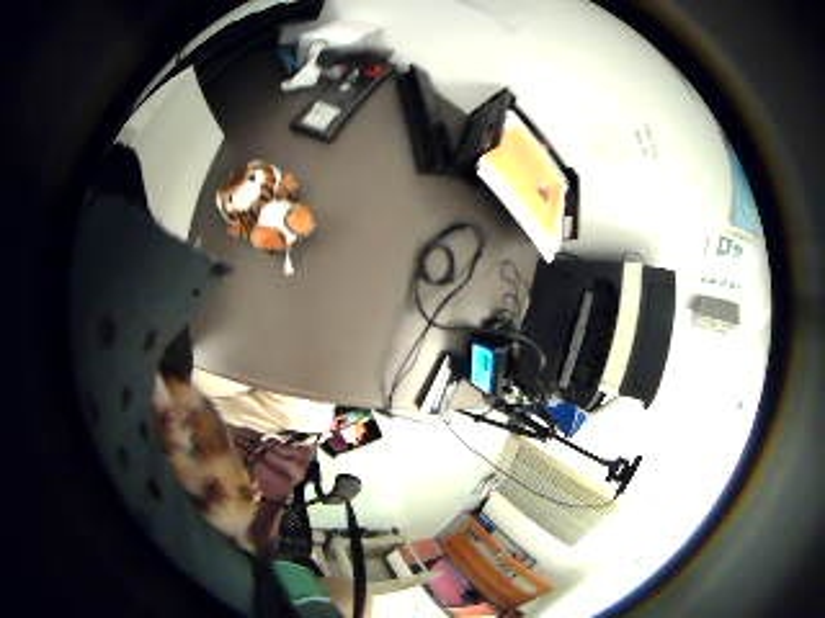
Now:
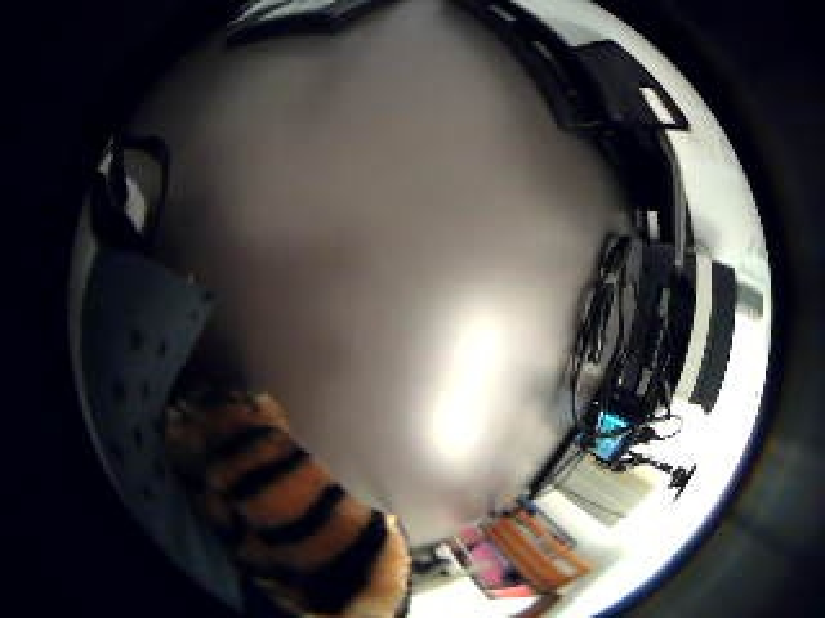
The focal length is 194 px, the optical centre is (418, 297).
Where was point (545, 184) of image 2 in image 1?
[405, 193]
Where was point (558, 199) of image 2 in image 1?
[413, 199]
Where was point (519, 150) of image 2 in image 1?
[394, 180]
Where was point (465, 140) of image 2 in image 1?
[370, 178]
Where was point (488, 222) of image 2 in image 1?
[372, 206]
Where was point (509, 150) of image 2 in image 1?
[389, 180]
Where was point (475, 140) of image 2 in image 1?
[375, 177]
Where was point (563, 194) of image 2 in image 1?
[418, 197]
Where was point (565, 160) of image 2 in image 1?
[427, 182]
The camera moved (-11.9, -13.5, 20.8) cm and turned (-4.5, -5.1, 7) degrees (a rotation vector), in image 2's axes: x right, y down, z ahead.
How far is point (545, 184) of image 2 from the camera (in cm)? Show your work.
In image 1: (405, 193)
Lens distortion: too large to triangulate
Depth by eye: about 11.9 cm
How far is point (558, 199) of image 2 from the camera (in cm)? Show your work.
In image 1: (413, 199)
Lens distortion: too large to triangulate
Depth by eye: about 12.6 cm
